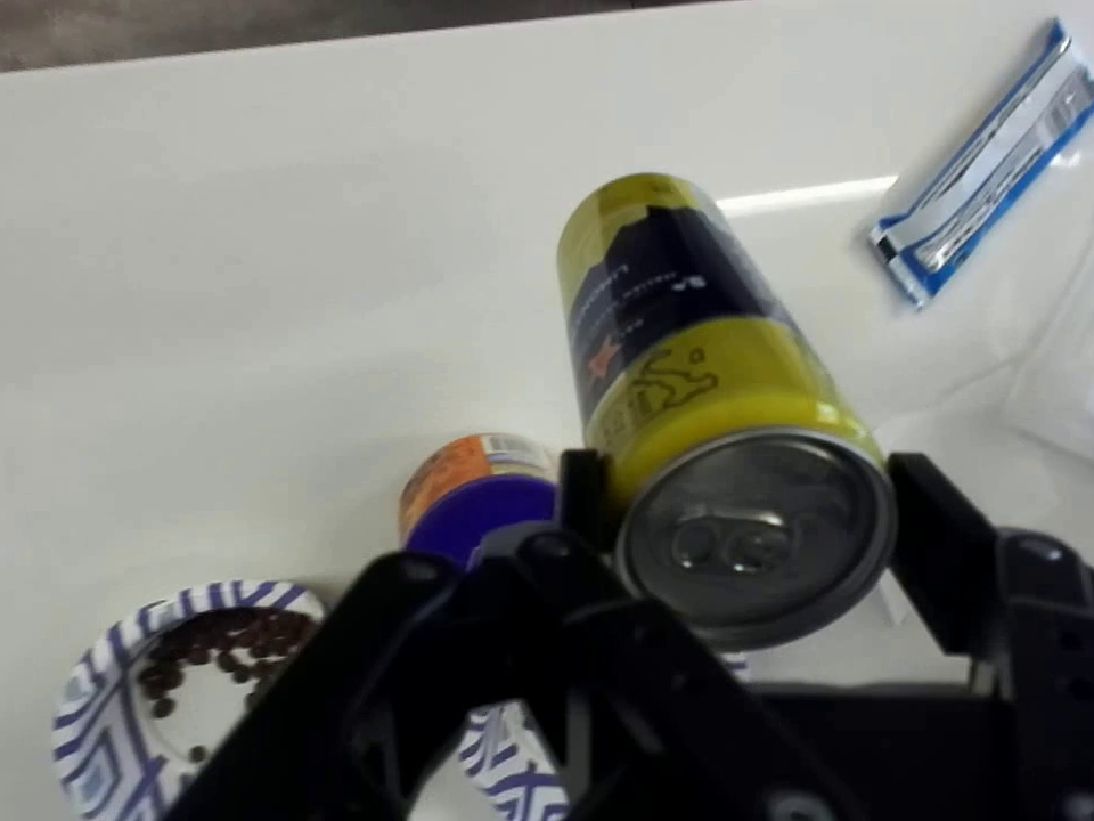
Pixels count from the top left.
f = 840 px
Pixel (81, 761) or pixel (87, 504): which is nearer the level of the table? Pixel (87, 504).
